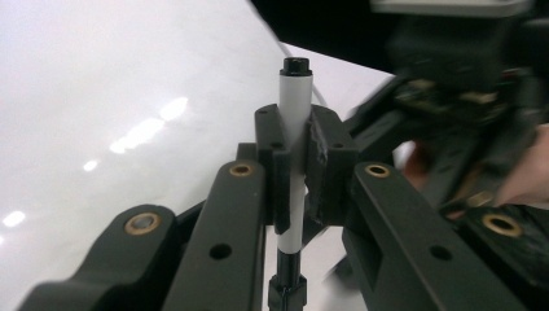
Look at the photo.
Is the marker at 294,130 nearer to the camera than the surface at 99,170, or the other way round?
the marker at 294,130
